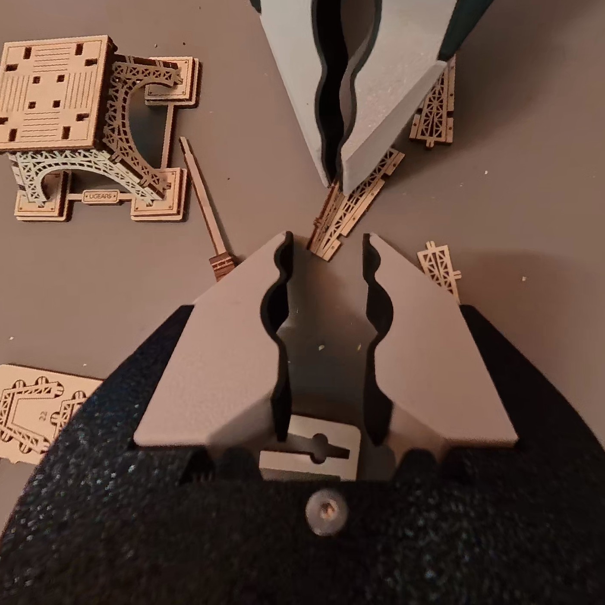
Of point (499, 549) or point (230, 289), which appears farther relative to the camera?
point (230, 289)

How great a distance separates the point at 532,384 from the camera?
0.072 meters

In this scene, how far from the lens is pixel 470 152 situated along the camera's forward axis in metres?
0.145

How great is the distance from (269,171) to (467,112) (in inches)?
3.73

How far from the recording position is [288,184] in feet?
0.519

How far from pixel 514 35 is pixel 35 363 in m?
0.269

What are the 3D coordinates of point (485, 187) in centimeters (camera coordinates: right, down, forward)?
(8.1, -5.2, 14.3)

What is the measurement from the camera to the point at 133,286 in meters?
0.167

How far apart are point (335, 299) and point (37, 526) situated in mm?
113

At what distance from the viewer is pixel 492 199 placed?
142mm

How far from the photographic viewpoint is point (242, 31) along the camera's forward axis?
0.167m

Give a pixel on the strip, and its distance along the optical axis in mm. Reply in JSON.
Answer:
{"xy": [345, 218], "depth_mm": 151}

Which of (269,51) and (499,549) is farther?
(269,51)

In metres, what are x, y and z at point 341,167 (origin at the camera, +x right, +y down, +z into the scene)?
(0.016, -0.052, 0.126)

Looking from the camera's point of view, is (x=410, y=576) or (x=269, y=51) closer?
(x=410, y=576)

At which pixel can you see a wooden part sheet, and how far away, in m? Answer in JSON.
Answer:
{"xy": [5, 465], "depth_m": 0.171}

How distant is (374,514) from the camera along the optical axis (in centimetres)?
5.2

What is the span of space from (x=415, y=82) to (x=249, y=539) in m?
0.111

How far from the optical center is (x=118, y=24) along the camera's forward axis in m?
0.179

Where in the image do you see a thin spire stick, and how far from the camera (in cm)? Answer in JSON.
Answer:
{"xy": [207, 205], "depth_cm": 15.9}
